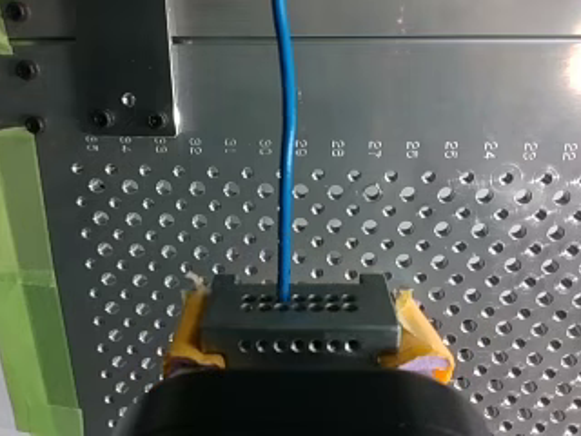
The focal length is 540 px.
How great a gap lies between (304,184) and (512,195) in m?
0.113

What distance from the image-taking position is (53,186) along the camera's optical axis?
325mm

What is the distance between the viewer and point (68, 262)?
0.340 meters

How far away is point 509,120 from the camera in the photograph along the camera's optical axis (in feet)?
0.936

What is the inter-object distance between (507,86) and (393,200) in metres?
0.081

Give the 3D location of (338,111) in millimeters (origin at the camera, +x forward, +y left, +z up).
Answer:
(293, -26, 57)

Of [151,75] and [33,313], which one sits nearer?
[151,75]

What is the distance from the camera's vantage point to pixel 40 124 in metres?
0.311

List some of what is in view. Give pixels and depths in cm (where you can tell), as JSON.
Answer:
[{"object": "perforated table", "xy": [491, 273], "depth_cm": 31.3}, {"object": "blue cable", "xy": [287, 182]}]

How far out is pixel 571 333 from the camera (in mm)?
322

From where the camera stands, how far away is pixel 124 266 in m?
0.340

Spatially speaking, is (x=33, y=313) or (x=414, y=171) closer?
(x=414, y=171)

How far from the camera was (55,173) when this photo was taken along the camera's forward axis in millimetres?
322

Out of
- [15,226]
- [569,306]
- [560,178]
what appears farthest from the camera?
[15,226]

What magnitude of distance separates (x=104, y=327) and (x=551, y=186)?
0.280 metres

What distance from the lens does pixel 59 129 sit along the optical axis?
31.3 cm

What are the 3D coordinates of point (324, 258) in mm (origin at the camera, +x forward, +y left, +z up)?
(321, -20, -24)

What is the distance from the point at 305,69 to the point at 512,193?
0.424 ft
